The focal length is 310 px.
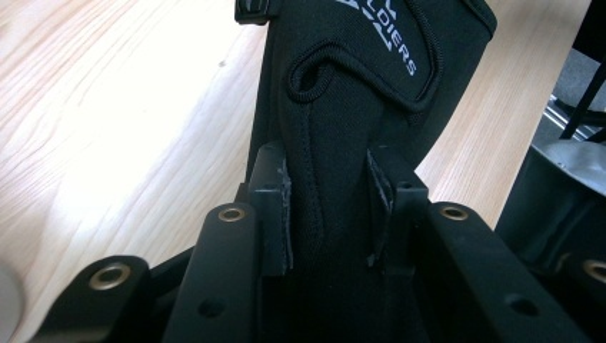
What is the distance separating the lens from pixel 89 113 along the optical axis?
19.6 cm

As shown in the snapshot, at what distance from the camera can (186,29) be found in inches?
8.78

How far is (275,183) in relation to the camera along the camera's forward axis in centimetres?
7.9

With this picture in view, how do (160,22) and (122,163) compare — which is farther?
(160,22)

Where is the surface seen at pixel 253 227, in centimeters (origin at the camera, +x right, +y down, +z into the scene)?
(-1.1, 1.3, 6.9)

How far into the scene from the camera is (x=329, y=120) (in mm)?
93

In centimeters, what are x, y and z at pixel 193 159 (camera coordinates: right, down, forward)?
(-7.1, -0.8, 20.2)

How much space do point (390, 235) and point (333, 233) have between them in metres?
0.02

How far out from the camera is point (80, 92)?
7.80 inches

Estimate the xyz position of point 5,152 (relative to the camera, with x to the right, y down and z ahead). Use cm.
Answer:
(-17.6, -1.2, 18.2)

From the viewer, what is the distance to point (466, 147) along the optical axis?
0.24 m

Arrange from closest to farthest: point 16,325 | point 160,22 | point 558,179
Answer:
point 16,325 → point 160,22 → point 558,179

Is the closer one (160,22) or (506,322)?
(506,322)

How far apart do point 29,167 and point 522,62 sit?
1.270ft

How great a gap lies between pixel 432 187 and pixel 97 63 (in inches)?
9.78

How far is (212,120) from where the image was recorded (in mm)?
210

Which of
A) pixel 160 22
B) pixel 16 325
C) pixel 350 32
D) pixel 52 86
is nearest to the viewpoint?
pixel 350 32

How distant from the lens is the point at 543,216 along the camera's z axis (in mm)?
255

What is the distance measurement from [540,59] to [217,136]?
30.0cm

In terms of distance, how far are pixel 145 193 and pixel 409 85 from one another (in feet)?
0.54

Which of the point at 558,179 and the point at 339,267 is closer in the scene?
the point at 339,267

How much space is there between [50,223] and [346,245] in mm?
179

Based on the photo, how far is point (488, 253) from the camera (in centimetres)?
6.1
